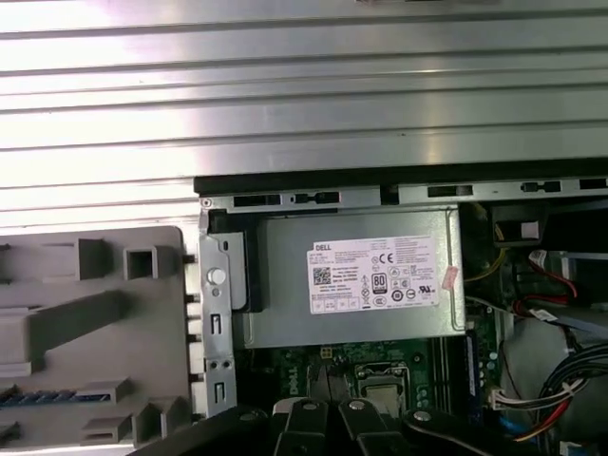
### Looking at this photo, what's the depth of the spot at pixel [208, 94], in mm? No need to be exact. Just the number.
384

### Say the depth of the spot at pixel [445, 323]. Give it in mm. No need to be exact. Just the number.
225

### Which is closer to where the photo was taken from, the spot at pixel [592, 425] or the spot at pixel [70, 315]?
spot at pixel [70, 315]

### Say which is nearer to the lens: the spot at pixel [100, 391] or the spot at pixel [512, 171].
spot at pixel [512, 171]

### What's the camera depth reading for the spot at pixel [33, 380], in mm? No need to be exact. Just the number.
366

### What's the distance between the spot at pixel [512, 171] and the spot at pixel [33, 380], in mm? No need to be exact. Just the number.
452

